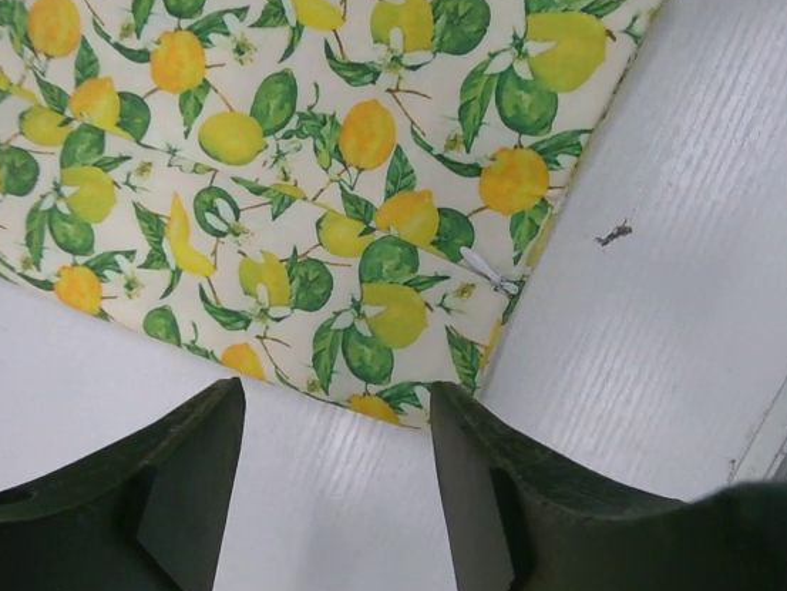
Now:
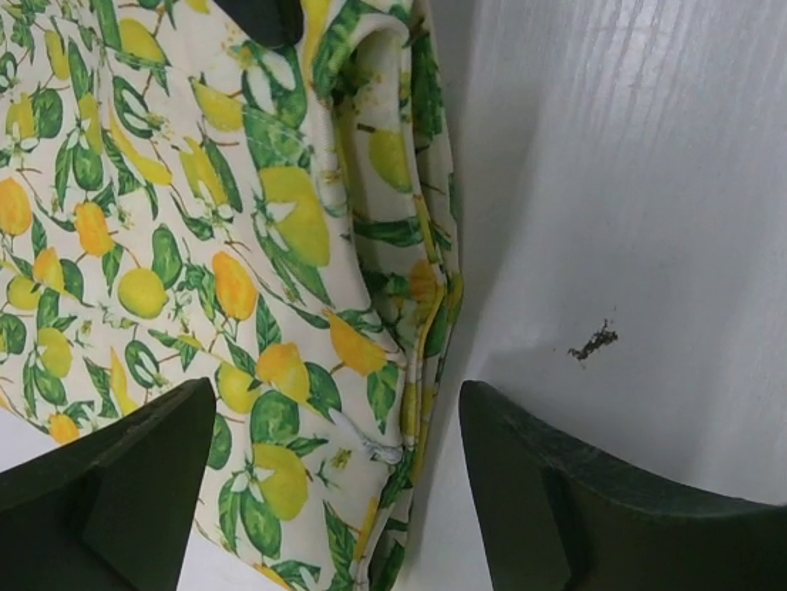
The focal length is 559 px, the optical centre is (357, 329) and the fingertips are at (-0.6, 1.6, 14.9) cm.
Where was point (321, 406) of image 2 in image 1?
[446, 247]
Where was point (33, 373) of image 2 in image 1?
[48, 217]
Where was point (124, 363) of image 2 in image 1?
[190, 211]
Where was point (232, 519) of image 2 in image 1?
[331, 354]
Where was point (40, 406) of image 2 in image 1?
[49, 255]
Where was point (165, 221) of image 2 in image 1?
[293, 67]
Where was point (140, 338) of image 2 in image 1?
[219, 184]
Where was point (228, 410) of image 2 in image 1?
[330, 256]
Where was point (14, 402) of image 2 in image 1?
[4, 251]
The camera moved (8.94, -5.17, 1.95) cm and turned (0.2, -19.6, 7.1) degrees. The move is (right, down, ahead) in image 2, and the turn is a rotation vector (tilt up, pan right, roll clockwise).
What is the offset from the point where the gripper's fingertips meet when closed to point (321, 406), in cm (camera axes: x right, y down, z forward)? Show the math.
Same point in image 1: (446, 247)
Lens distortion: small
Without the rotation = (446, 247) rotated by (-0.2, 19.6, -7.1) degrees = (649, 215)
Shift in x = 649 - 321 = 328 px
Pixels from centre = 649 - 357 = 292 px
Depth = (focal length * move right - pixels from centre * move ahead) / shift = (559 * 8.94 - 292 * 1.95) / 328 = (4997.46 - 569.4) / 328 = 4428.06 / 328 = 13.5 cm
Right of the camera = (x - centre x) * depth / focal length = (321 - 357) * 13.5 / 559 = -0.9 cm
Down from the camera = (y - centre y) * depth / focal length = (406 - 329) * 13.5 / 559 = 1.9 cm
Offset = (right, down, depth) - fingertips = (-0.9, 1.9, 13.5) - (-0.6, 1.6, 14.9) = (-0.3, 0.3, -1.4) cm
Between the fingers? yes
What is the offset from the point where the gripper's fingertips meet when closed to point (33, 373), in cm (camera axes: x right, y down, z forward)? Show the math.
Same point in image 1: (48, 217)
Lens distortion: small
Without the rotation = (48, 217) rotated by (-0.2, 19.6, -7.1) degrees = (255, 255)
Shift in x = 255 - 33 = 222 px
Pixels from centre = 255 - 357 = -102 px
Depth = (focal length * move right - pixels from centre * move ahead) / shift = (559 * 8.94 - (-102) * 1.95) / 222 = (4997.46 - (-198.9)) / 222 = 5196.36 / 222 = 23.4 cm
Right of the camera = (x - centre x) * depth / focal length = (33 - 357) * 23.4 / 559 = -13.6 cm
Down from the camera = (y - centre y) * depth / focal length = (373 - 329) * 23.4 / 559 = 1.8 cm
Offset = (right, down, depth) - fingertips = (-13.6, 1.8, 23.4) - (-0.6, 1.6, 14.9) = (-13.0, 0.2, 8.5) cm
Between the fingers? no
